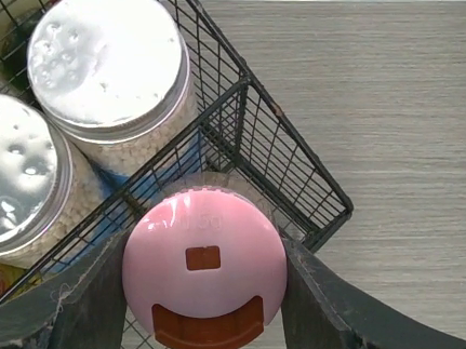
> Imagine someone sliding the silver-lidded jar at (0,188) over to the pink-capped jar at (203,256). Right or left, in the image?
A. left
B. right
B
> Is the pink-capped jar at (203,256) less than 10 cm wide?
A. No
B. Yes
B
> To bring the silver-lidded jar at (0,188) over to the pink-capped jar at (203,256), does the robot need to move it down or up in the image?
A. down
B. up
A
